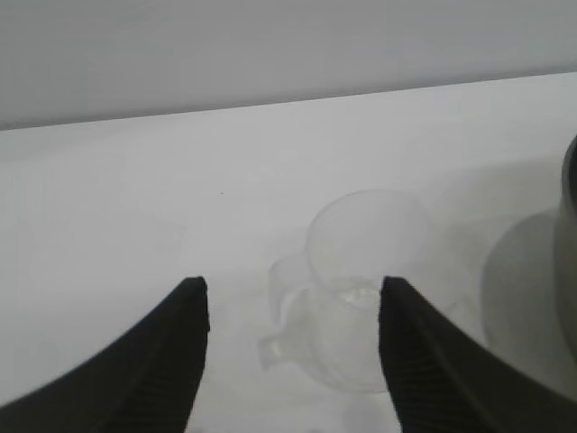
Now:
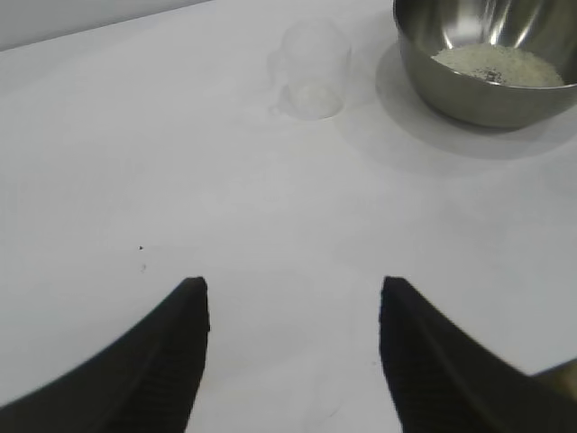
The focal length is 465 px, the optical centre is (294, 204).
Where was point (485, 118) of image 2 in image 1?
out of view
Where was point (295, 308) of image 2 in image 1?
out of view
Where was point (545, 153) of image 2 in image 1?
out of view
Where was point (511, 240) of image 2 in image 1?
out of view
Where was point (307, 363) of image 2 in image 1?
out of view
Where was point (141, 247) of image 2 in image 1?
out of view
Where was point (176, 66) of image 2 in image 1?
[126, 233]
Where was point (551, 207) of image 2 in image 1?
out of view
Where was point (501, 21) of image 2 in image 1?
out of view
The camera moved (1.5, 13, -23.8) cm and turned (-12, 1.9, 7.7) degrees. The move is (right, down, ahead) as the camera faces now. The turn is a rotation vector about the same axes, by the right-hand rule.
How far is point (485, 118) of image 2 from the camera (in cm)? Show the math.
In image 1: out of view, so can't triangulate
Depth by eye ≈ 42.3 cm
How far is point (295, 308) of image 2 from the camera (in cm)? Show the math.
In image 1: out of view, so can't triangulate
Depth by eye ≈ 36.2 cm
